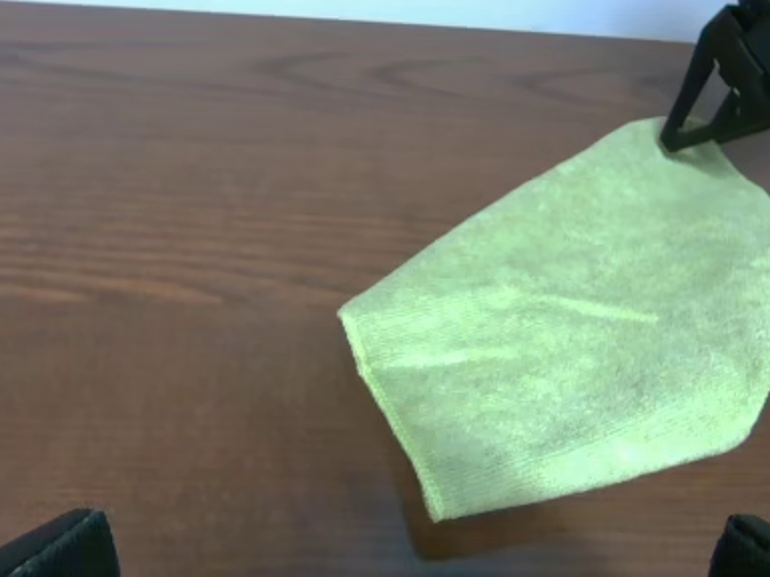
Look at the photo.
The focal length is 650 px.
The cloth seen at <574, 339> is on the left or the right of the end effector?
From what I can see, right.
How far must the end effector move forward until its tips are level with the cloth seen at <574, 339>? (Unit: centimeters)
20.5 centimeters more.
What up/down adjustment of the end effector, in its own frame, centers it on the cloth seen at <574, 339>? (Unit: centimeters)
The gripper should go 7.4 centimeters down.
